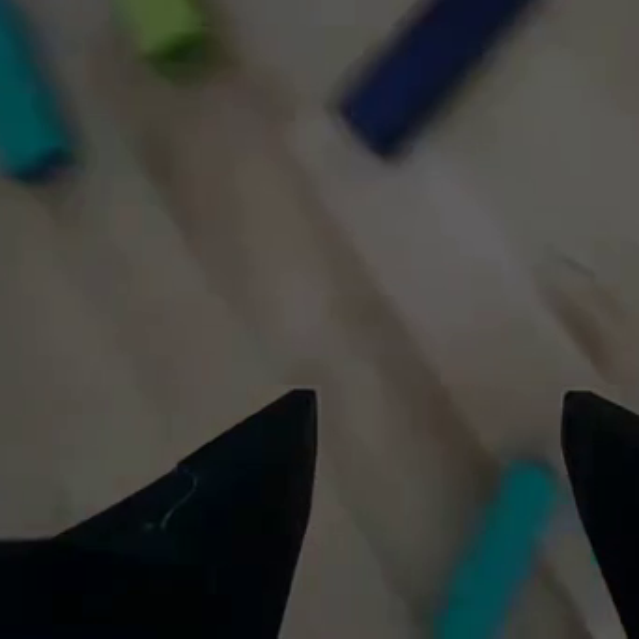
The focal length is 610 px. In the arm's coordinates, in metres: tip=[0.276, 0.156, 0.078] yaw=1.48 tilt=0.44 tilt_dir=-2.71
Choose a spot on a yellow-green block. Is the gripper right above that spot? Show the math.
Yellow-green block: at (163, 23)
Where the gripper would land: (482, 368)
Offset right in the picture ≈ -0.107 m
Offset up in the picture ≈ 0.117 m
Picture right, in the arm's axes = (cos(yaw), sin(yaw)) = (cos(1.48), sin(1.48)) = (0.091, 0.996)
Picture up, in the arm's axes = (-sin(yaw), cos(yaw)) = (-0.996, 0.091)
Move = offset right · picture right + offset up · picture up = -0.107 · (0.091, 0.996) + 0.117 · (-0.996, 0.091) = (-0.126, -0.096) m
New position = tip + move = (0.276, 0.156) + (-0.126, -0.096) = (0.150, 0.060) m
Length of the move = √((-0.126)² + (-0.096)²) = 0.158 m
Lined up (within 0.02 m)? 0.158 ≥ 0.02, so no
